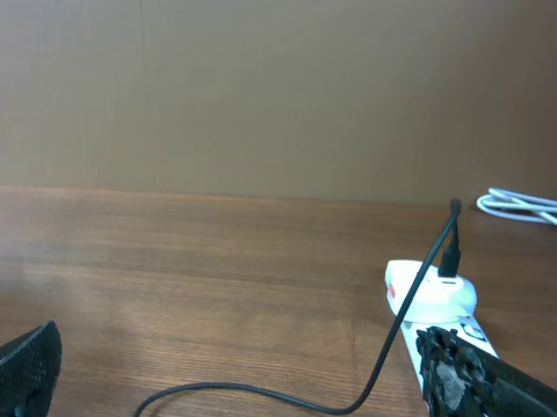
### What's the depth of the spot at pixel column 158, row 63 in this frame?
21.7 inches

### I want to know how far the spot at pixel column 255, row 276 is from the camera.
17.2 inches

### Find the depth of the spot at pixel column 333, row 240.
20.7 inches

### In terms of distance to the camera, which is greater: the spot at pixel column 526, row 101 or the spot at pixel column 128, row 302?
the spot at pixel column 526, row 101

